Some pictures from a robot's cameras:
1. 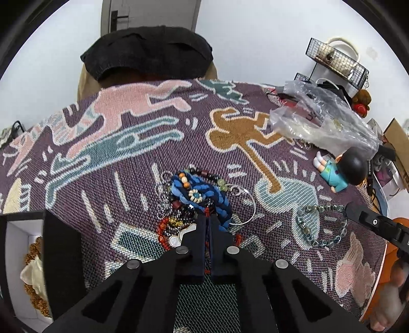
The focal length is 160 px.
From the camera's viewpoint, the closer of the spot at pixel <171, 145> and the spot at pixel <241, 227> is the spot at pixel <241, 227>.
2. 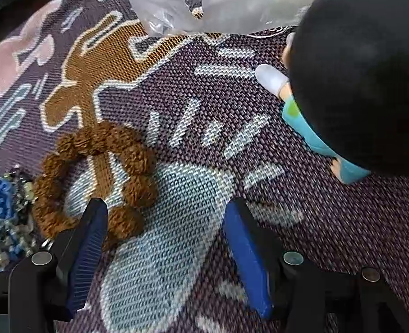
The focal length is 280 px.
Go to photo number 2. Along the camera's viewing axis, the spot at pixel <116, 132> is 164mm out.
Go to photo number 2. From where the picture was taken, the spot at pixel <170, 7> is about 147mm away.
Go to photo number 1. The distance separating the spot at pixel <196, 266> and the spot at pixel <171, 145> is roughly 170mm.
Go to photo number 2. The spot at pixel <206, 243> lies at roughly 135mm from the camera.
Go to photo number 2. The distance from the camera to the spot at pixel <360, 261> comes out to 106mm.
